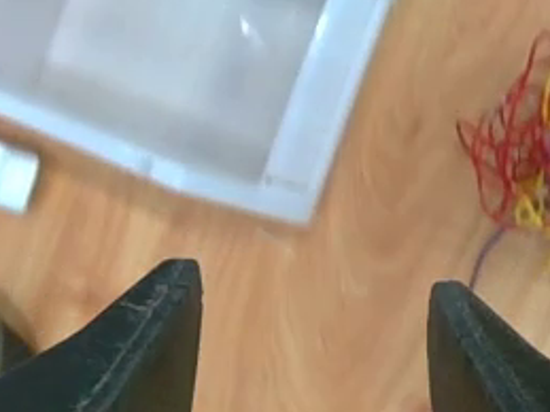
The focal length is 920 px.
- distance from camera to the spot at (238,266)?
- about 43.7 cm
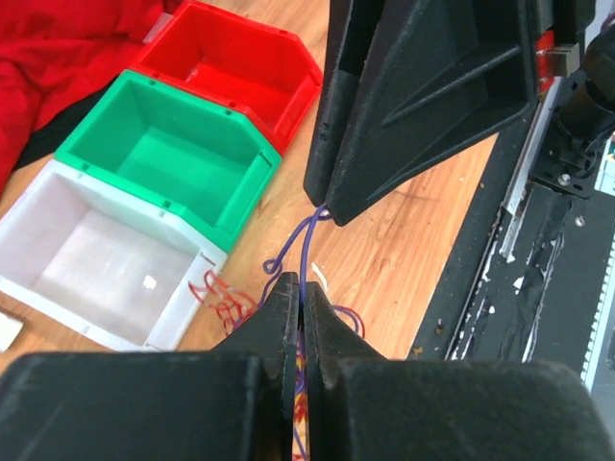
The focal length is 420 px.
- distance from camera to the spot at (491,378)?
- about 3.4 cm
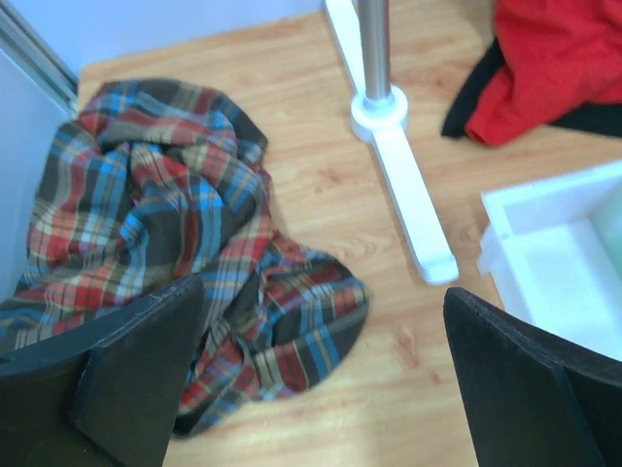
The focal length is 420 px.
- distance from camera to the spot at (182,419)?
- about 32.2 cm
